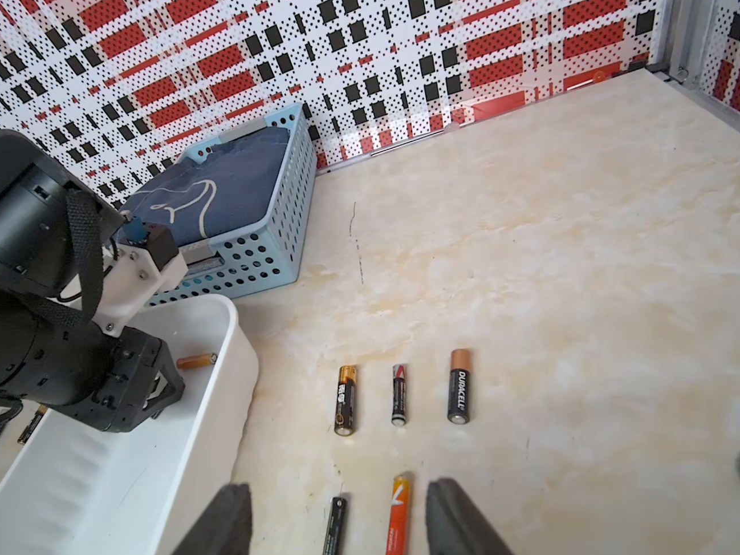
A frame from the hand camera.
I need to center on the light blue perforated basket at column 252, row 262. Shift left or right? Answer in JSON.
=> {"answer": "left"}
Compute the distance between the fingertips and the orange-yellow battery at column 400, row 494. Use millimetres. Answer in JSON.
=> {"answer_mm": 155}
